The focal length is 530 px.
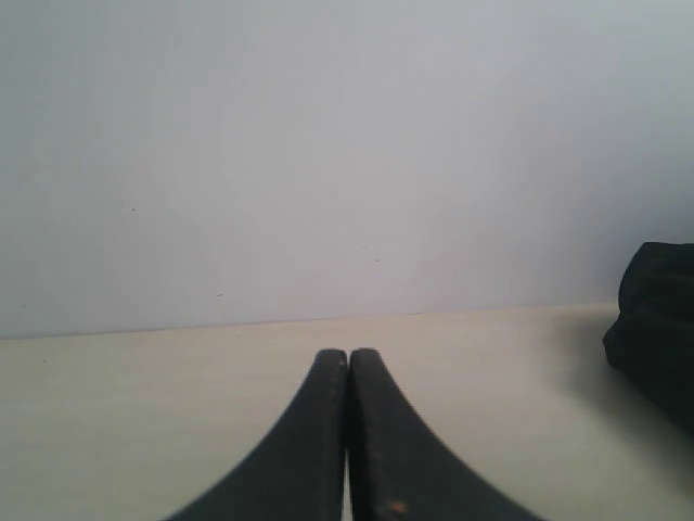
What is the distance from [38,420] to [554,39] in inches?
27.11

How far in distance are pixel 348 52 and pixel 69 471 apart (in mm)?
502

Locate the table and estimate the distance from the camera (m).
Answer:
(131,413), 0.534 m

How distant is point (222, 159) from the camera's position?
2.130 feet

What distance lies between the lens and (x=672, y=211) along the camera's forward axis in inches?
28.30

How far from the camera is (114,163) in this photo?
0.642 metres

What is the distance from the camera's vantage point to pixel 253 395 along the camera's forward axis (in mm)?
556

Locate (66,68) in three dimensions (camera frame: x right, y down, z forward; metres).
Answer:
(-0.313, -0.191, 0.606)

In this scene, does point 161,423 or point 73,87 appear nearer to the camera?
point 161,423

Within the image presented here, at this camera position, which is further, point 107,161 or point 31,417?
point 107,161

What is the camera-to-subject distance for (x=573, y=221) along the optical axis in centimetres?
71.2

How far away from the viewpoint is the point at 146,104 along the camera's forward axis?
62.4cm

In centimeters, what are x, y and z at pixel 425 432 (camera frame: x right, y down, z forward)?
(1.2, 3.0, 8.3)

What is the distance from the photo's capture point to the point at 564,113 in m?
0.661

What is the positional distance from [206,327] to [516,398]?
15.70 inches

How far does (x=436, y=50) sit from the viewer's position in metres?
0.627

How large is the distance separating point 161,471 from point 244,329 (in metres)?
0.267

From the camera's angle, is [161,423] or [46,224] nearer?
[161,423]
